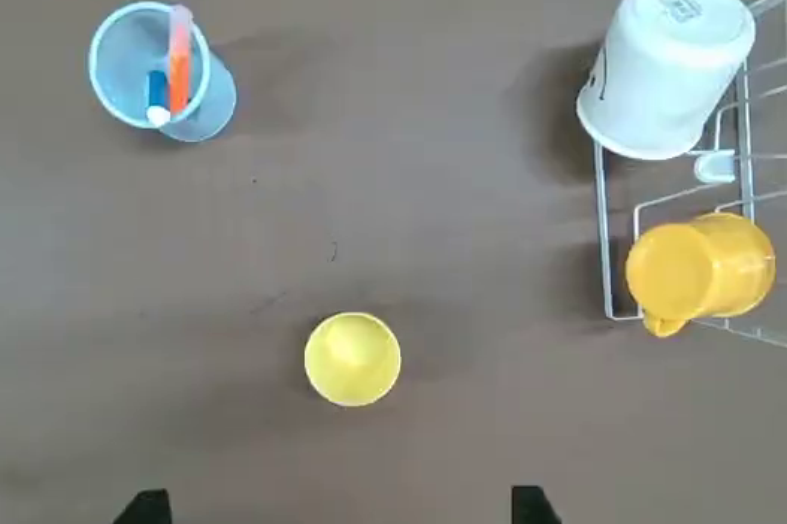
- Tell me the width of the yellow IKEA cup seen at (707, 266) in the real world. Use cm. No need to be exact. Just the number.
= 7
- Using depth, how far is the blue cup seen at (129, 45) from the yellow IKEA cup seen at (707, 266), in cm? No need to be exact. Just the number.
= 45
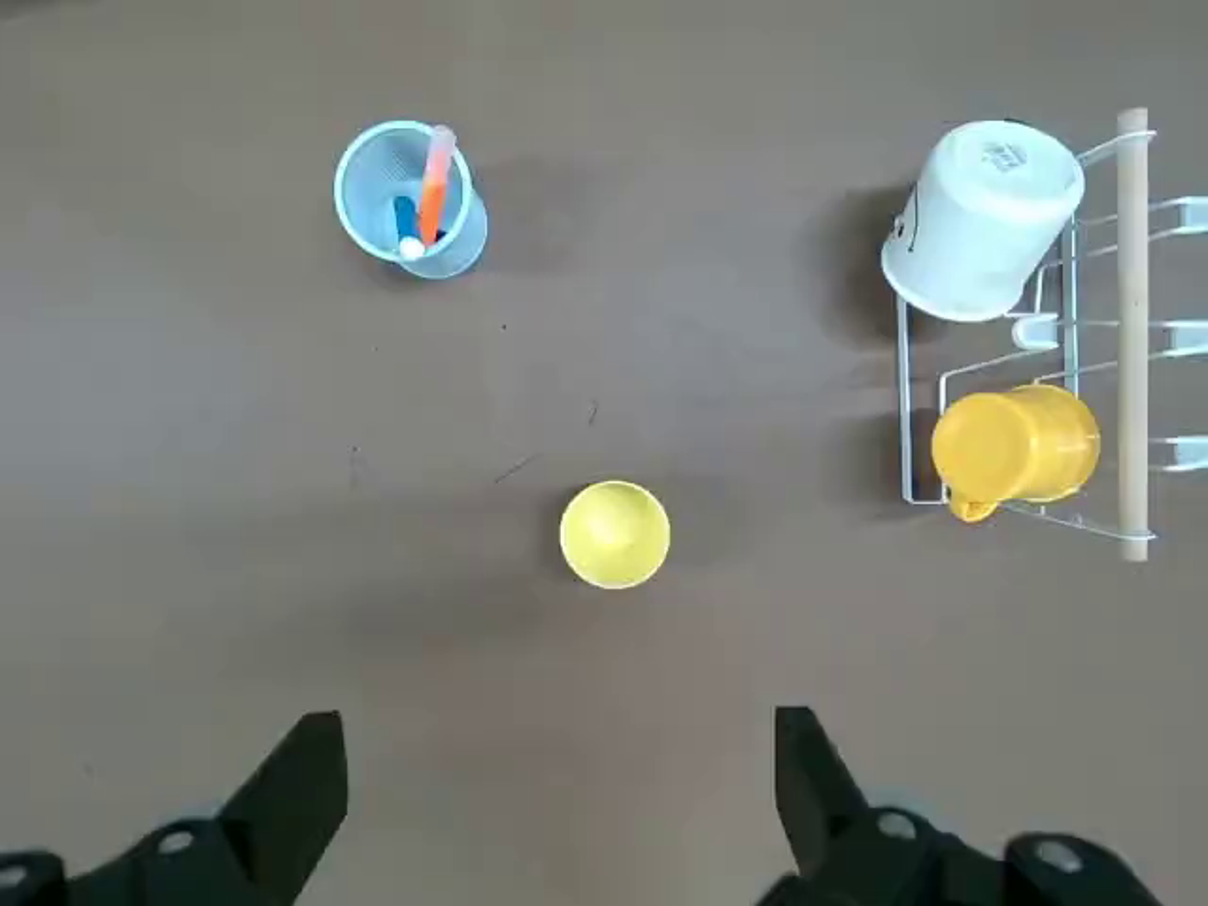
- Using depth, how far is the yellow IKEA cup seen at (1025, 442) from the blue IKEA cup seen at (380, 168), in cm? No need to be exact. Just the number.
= 45
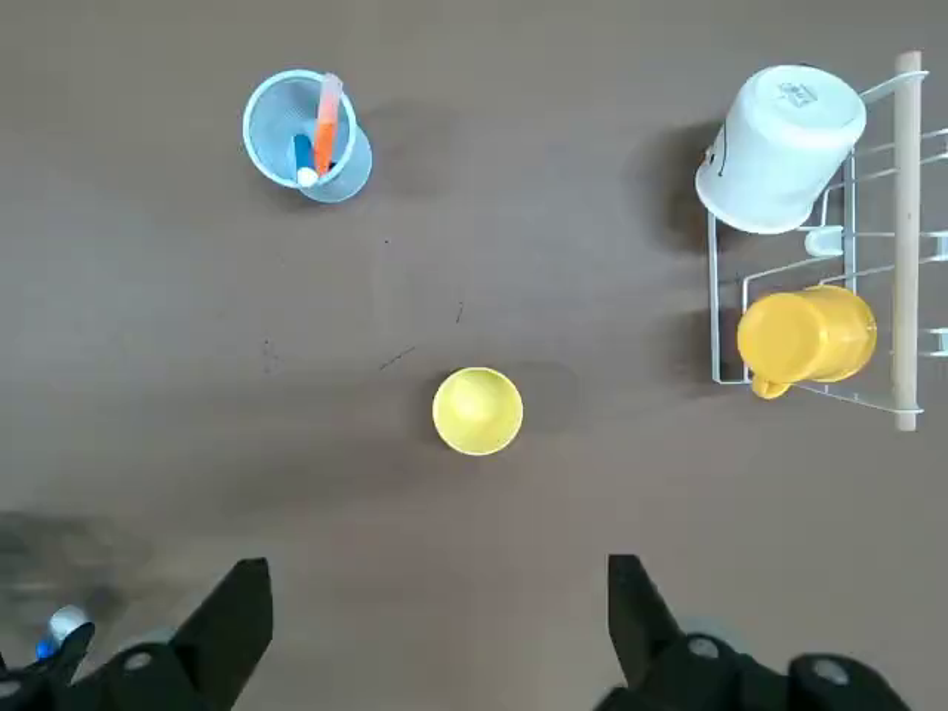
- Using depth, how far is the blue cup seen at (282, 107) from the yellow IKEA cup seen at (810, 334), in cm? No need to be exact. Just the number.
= 45
